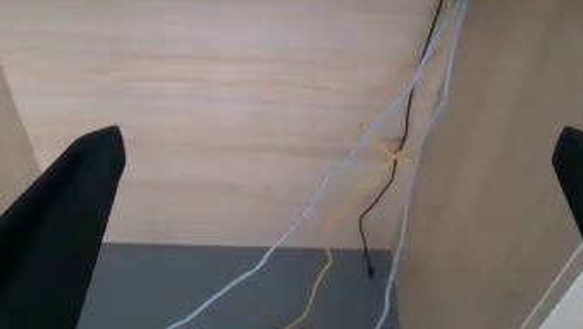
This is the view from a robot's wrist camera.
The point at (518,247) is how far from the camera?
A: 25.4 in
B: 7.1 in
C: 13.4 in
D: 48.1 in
A: 25.4 in

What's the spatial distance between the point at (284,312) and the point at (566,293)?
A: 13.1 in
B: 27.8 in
B: 27.8 in

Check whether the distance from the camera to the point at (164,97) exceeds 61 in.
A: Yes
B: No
B: No

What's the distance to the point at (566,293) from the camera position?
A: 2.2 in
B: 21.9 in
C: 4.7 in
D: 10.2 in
B: 21.9 in

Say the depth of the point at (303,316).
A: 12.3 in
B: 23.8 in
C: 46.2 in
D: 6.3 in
C: 46.2 in

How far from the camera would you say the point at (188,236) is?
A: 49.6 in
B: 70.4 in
A: 49.6 in

